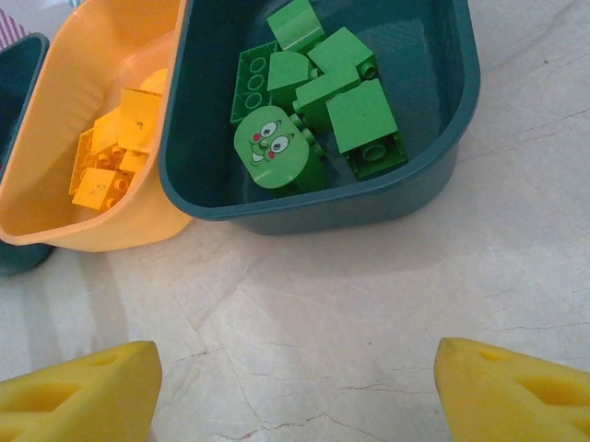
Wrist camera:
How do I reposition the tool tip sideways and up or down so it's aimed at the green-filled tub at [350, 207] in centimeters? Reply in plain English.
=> The planar move that aligns the end effector with the green-filled tub at [350, 207] is 2.6 centimetres right and 0.5 centimetres up.
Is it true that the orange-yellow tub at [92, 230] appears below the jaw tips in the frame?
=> No.
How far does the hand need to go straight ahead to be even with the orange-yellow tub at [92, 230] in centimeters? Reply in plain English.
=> The approach-axis offset between the TCP and the orange-yellow tub at [92, 230] is 12.8 centimetres.
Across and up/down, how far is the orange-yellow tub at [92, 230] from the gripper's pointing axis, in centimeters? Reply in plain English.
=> The sideways and vertical offset from the gripper's axis to the orange-yellow tub at [92, 230] is 12.4 centimetres left and 3.0 centimetres down.
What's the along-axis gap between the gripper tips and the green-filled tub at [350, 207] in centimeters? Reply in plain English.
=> In the pointing direction, the distance still to close between the jaws and the green-filled tub at [350, 207] is 8.4 centimetres.
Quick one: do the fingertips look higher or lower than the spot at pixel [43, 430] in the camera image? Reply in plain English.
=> In the camera image, the fingertips appear higher than the spot at pixel [43, 430].
